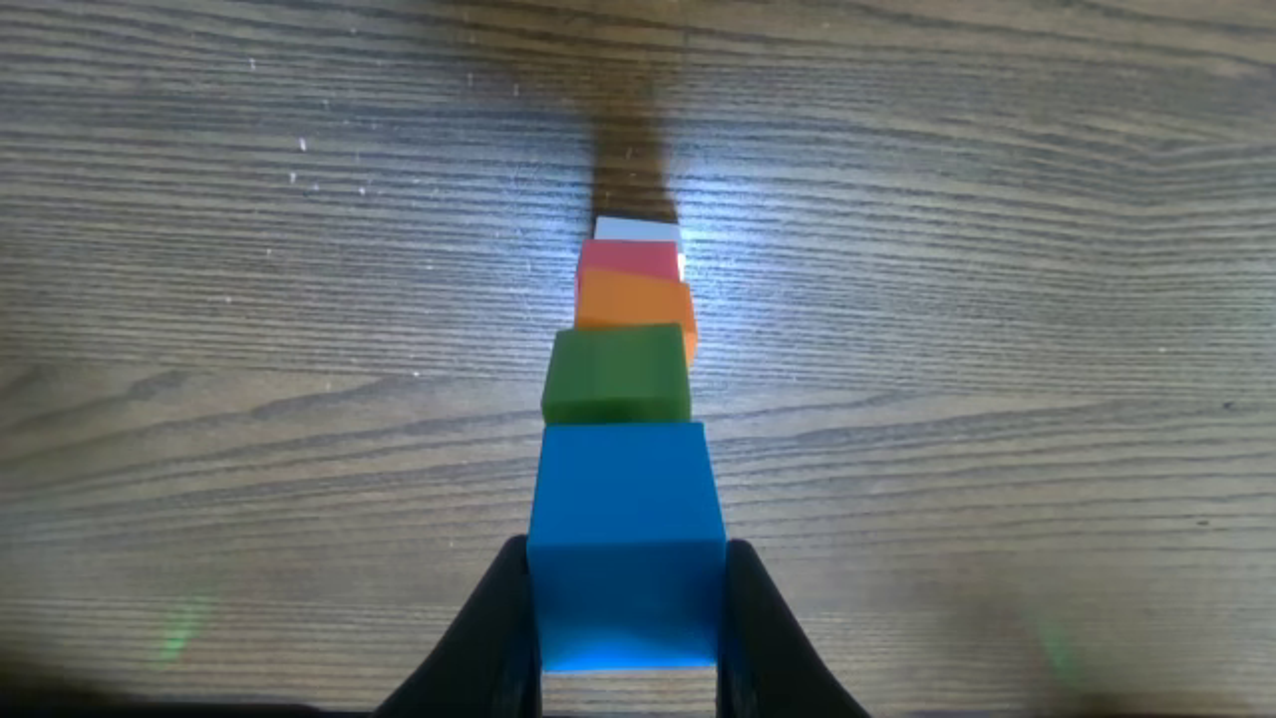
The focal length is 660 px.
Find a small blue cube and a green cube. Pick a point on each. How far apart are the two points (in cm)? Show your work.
Small blue cube: at (627, 537), depth: about 8.4 cm
Green cube: at (601, 389), depth: about 11.0 cm
Offset across the image: about 1.9 cm
Depth offset = 11.0 - 8.4 = 2.6 cm
Straight-line distance = sqrt(offset across the image^2 + depth offset^2) = sqrt(1.9^2 + 2.6^2) = 3.2 cm
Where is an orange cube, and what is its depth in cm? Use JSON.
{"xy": [623, 300], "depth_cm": 14.4}
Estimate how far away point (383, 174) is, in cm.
19.7
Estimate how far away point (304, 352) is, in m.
0.227
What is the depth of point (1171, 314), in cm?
22.2
